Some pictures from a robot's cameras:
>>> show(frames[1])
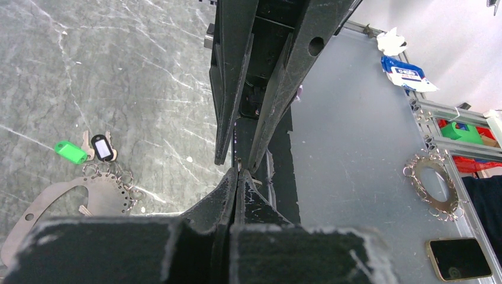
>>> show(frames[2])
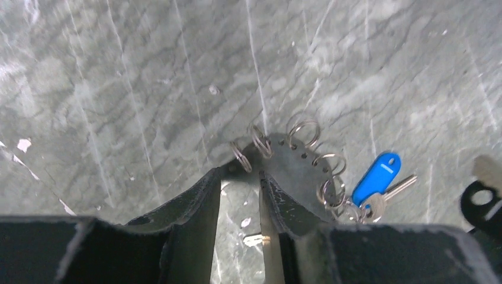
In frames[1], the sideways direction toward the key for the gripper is left.
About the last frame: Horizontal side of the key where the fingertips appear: left
